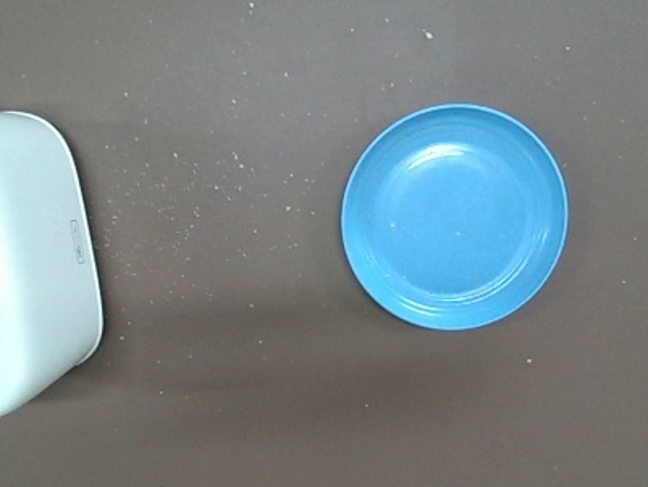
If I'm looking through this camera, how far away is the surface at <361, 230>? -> 56.1 cm
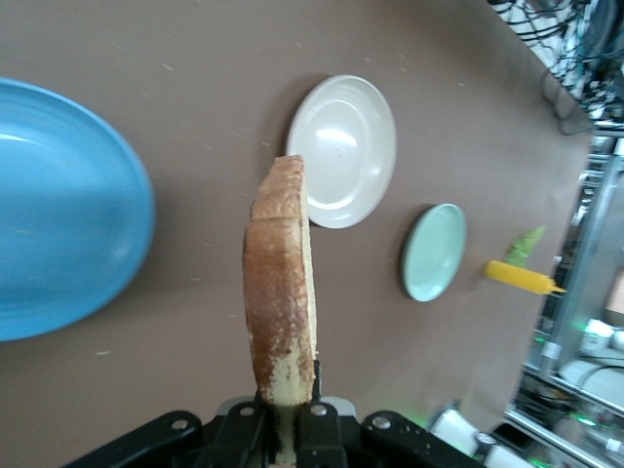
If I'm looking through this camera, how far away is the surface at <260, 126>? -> 43.3 cm
